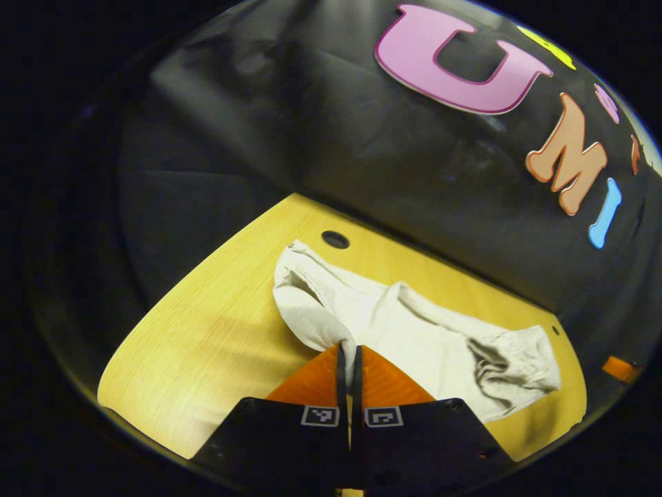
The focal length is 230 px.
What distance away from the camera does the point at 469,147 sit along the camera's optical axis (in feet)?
0.98

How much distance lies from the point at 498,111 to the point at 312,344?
1.561 feet

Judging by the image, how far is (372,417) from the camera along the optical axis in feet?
0.19

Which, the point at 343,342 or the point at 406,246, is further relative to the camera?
the point at 406,246

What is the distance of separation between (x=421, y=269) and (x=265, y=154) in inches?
16.11

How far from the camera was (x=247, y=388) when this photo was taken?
0.481 feet

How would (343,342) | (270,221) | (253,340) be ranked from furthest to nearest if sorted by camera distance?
1. (270,221)
2. (253,340)
3. (343,342)

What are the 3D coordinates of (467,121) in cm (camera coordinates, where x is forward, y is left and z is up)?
(26.8, -22.7, 25.4)

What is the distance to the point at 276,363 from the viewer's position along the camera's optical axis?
0.585 ft

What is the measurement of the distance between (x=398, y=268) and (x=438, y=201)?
6.73 inches

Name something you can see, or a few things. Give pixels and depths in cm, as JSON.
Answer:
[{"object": "cream trousers", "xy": [422, 338], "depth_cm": 24.5}]

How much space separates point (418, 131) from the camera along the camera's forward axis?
31.2cm

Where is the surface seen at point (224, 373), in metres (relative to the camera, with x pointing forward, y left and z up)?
(0.151, 0.099, -0.124)

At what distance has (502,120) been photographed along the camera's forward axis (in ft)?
0.78

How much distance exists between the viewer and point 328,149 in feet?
1.25

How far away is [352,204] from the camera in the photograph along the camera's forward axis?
0.45 m

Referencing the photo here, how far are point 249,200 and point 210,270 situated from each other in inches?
9.95

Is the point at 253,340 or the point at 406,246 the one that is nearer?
the point at 253,340
